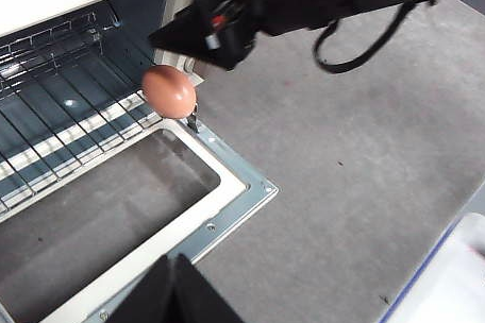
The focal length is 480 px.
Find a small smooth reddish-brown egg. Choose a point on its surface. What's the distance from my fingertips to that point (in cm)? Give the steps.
Where the fingertips would meet: pixel (177, 267), depth ≈ 12.3 cm
Small smooth reddish-brown egg: pixel (169, 91), depth ≈ 41.5 cm
Forward = object depth − fingertip depth = 41.5 − 12.3 = 29.2 cm
Right of the fingertips ≈ -0.5 cm
Down from the fingertips ≈ -8.1 cm
Total distance = √(forward² + right² + down²) = √(29.2² + (-0.5)² + (-8.1)²) = 30.3 cm
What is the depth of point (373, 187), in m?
0.552
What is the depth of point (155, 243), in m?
0.413
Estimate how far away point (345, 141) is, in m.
0.589
